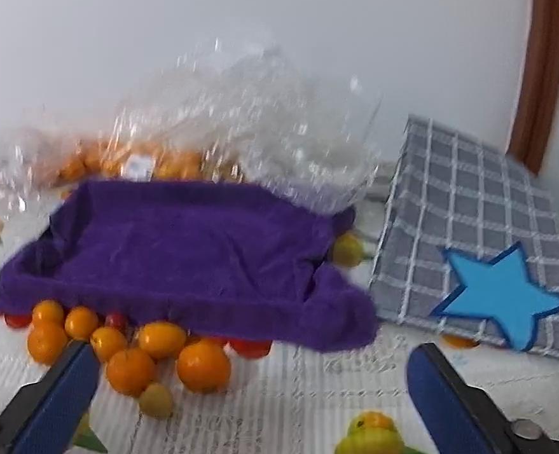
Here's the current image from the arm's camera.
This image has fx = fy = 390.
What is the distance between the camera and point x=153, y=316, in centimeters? 33.7 cm
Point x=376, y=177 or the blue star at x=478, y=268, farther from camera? Point x=376, y=177
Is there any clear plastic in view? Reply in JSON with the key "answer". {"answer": "yes"}
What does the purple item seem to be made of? It seems to be made of soft fabric, like a towel or fleece.
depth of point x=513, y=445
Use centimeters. 6.4 cm
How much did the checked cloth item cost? Can't tell from the photo.
